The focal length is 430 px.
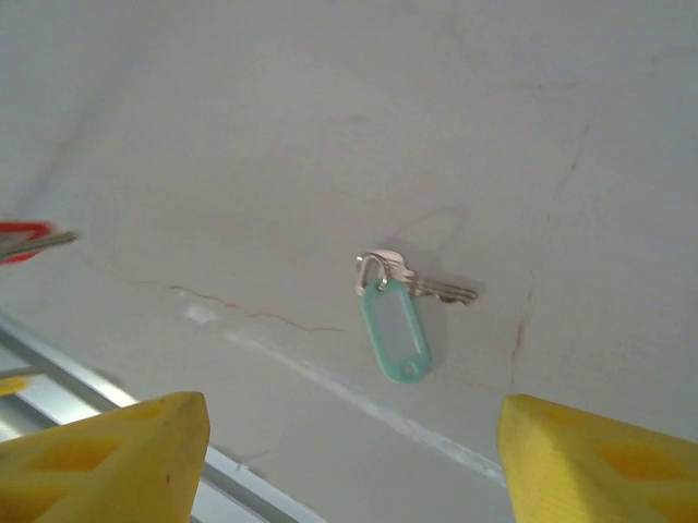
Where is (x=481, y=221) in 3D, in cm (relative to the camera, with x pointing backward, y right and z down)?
(-18.6, 5.9, -1.7)

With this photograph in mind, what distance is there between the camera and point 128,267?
0.231 meters

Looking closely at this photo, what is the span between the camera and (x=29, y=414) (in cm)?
24.6

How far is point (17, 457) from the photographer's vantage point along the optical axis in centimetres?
6.5

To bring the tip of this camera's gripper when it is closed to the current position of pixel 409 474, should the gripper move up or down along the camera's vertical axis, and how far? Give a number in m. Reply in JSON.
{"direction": "down", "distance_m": 0.063}

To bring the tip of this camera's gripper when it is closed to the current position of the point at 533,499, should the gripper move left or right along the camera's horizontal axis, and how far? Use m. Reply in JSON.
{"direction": "right", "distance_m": 0.033}

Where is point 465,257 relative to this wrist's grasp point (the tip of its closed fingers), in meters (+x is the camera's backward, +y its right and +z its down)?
(-0.094, 0.050, -0.035)

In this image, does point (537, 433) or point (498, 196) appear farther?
point (498, 196)

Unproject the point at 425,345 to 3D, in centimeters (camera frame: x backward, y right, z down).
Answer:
(-19.1, 3.5, 3.8)

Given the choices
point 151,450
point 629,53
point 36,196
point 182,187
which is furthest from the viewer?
point 36,196

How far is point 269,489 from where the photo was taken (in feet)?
0.686

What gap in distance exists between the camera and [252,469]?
8.33 inches

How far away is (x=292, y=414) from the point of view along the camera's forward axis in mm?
207

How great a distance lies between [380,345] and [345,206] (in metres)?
0.067

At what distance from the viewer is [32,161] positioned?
0.248m

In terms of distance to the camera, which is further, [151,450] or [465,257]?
[465,257]

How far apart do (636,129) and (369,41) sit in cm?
12.1

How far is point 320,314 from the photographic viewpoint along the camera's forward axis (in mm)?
204

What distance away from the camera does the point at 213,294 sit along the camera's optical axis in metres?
0.218

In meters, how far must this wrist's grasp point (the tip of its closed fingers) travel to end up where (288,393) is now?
0.121

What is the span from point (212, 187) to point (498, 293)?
5.82 inches

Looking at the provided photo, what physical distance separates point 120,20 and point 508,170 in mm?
222

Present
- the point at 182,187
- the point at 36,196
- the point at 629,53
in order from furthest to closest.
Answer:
the point at 36,196, the point at 182,187, the point at 629,53

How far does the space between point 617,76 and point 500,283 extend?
0.097 m

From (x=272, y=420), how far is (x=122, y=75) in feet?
0.659

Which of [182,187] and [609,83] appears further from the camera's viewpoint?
[182,187]

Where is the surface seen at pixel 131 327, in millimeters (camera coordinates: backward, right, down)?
(-230, -116, 36)
